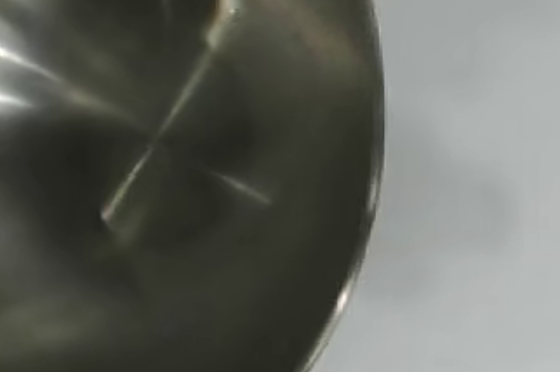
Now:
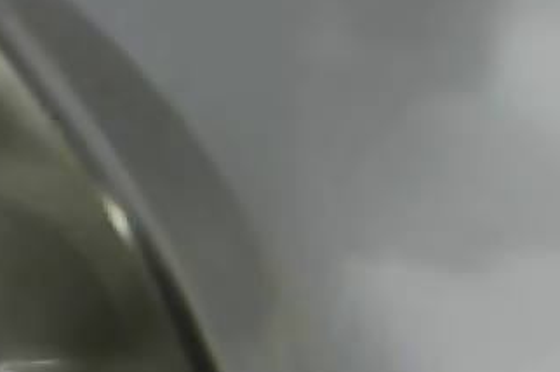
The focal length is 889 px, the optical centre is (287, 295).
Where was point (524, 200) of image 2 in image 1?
[416, 69]
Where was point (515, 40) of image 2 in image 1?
out of view
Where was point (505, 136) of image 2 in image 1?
[409, 30]
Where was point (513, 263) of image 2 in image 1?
[405, 106]
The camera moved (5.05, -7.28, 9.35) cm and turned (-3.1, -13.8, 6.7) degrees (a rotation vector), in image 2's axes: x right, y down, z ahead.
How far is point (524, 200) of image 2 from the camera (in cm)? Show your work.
In image 1: (416, 69)
Lens distortion: small
With the camera's turn undone = (416, 69) rotated by (3.1, 13.8, -6.7) degrees = (617, -27)
Shift in y = -27 - 200 = -227 px
Pixels from centre = -27 - 295 = -322 px
Depth = (focal length * move down - pixels from centre * move ahead) / shift = (889 * (-7.28) - (-322) * 9.35) / (-227) = (-6471.92 - (-3010.7)) / (-227) = -3461.22 / (-227) = 15.2 cm
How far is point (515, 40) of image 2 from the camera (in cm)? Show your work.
In image 1: out of view, so can't triangulate
Estimated depth: about 14.8 cm
